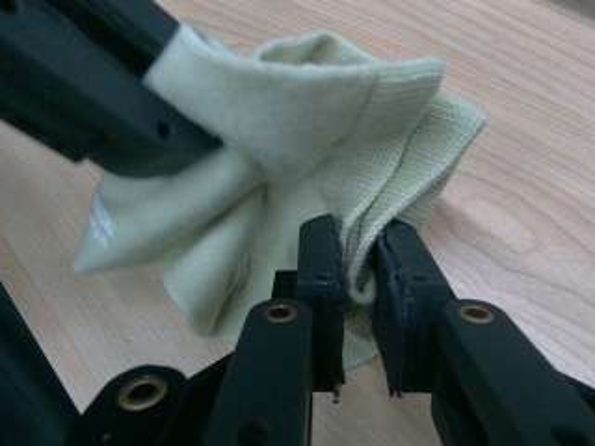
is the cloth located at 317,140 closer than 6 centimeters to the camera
no
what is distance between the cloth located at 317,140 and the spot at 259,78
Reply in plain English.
The distance of the cloth located at 317,140 from the spot at 259,78 is about 1.6 centimeters.
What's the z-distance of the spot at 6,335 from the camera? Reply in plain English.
The range from the camera to the spot at 6,335 is 21.9 centimeters.
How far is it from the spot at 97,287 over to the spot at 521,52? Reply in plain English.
The Euclidean distance from the spot at 97,287 to the spot at 521,52 measures 17.2 centimeters.
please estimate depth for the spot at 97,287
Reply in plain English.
The distance from the camera to the spot at 97,287 comes out to 14.6 centimeters.
